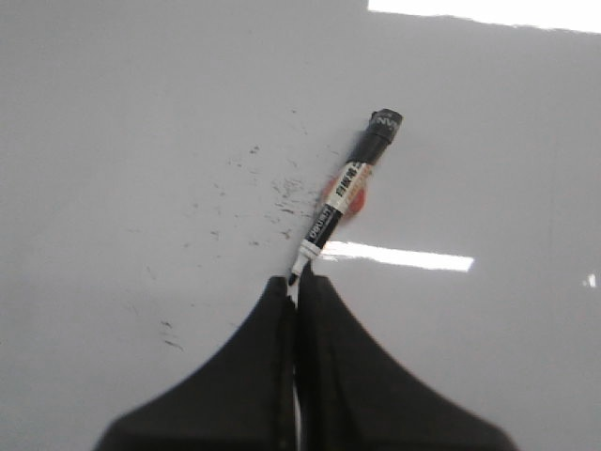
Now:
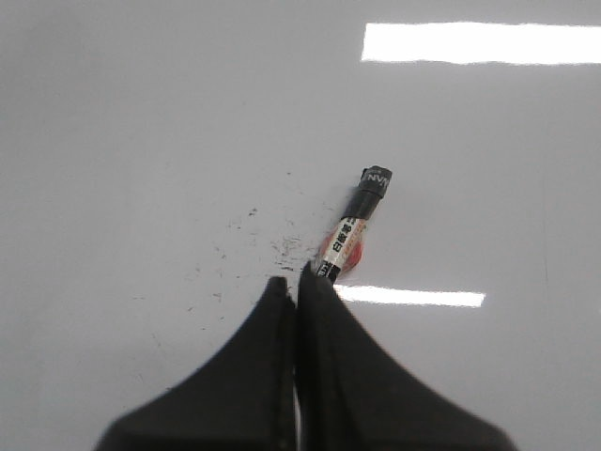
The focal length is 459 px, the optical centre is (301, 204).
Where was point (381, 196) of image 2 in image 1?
[390, 141]
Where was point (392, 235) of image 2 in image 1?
[397, 182]
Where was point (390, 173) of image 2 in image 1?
[400, 117]
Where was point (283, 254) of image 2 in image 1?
[284, 195]
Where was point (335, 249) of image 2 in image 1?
[339, 193]
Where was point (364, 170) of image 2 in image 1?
[374, 113]
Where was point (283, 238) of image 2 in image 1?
[284, 179]
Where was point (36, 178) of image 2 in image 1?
[27, 100]
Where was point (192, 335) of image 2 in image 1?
[188, 272]
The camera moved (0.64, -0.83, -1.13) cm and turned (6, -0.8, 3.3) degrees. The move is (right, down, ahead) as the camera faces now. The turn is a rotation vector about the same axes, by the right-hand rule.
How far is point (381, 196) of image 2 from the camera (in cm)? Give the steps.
In image 1: (390, 141)
Lens distortion: small
Corrected for the turn = (390, 141) rotated by (-6, 0.8, -3.3) degrees = (393, 184)
Parallax in x = 393 - 381 = 12 px
Pixels from centre = 393 - 301 = 92 px
Depth = (focal length × move right - pixels from centre × move ahead) / parallax = (459 × 0.64 - 92 × (-1.13)) / 12 = (293.76 - (-103.96)) / 12 = 397.72 / 12 = 33.1 cm
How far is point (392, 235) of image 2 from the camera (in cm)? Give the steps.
In image 1: (397, 182)
Lens distortion: small
Corrected for the turn = (397, 182) rotated by (-6, 0.8, -3.3) degrees = (404, 224)
Parallax in x = 404 - 392 = 12 px
Pixels from centre = 404 - 301 = 103 px
Depth = (focal length × move right - pixels from centre × move ahead) / parallax = (459 × 0.64 - 103 × (-1.13)) / 12 = (293.76 - (-116.39)) / 12 = 410.15 / 12 = 34.2 cm
